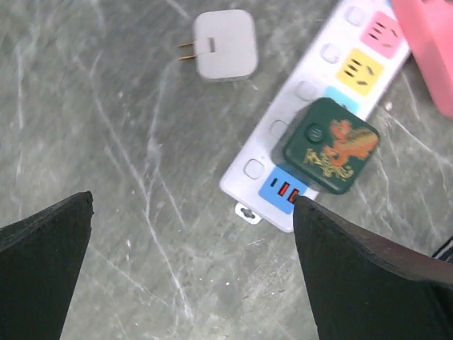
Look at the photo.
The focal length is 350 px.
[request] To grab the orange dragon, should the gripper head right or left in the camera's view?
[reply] right
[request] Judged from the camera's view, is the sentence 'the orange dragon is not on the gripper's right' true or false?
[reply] false
